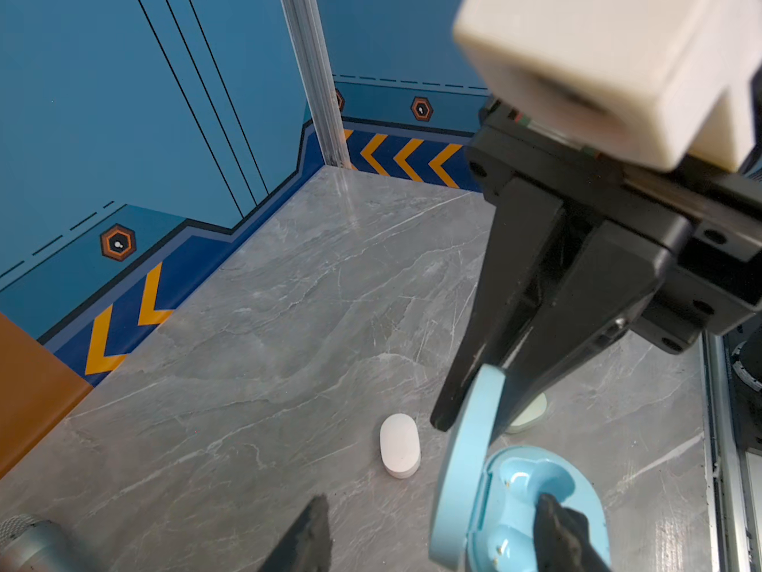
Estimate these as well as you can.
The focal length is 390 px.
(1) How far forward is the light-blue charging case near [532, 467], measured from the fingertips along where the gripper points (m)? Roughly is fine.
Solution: about 0.03 m
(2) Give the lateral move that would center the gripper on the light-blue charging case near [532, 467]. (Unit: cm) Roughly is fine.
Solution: right by 3 cm
